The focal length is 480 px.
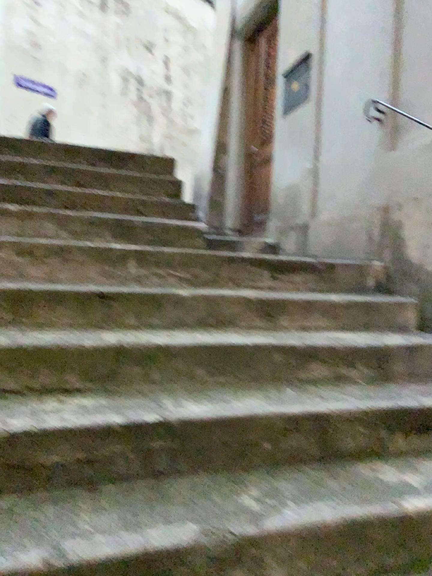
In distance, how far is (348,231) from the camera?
2850 millimetres

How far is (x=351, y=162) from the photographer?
3.02 meters

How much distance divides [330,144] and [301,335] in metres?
1.84

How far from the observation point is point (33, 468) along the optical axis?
3.97 feet

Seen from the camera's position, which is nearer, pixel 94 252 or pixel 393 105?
pixel 94 252

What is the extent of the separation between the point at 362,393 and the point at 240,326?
0.51 metres

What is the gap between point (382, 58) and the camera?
2.87 meters

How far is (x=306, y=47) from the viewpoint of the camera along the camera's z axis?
371 centimetres

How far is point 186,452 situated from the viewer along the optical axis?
138 cm

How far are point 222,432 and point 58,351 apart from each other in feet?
1.94

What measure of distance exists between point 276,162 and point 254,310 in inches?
76.9

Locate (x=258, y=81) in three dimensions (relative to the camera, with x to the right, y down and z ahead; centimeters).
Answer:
(37, -170, 405)

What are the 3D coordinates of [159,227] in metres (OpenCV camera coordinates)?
(-0.29, -0.28, 2.46)

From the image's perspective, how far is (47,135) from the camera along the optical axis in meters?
3.26

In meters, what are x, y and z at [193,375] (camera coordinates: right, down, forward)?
(-0.08, 0.33, 1.68)

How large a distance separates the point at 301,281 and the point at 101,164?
5.03 ft

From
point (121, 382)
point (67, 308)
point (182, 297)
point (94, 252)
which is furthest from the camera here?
point (94, 252)

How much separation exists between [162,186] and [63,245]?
44.6 inches

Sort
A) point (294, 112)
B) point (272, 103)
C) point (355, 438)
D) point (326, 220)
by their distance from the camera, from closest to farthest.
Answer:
point (355, 438) < point (326, 220) < point (294, 112) < point (272, 103)

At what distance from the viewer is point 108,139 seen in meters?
3.55

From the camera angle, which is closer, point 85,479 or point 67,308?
point 85,479

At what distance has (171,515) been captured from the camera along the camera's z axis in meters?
1.10

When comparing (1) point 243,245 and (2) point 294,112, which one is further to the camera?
(2) point 294,112
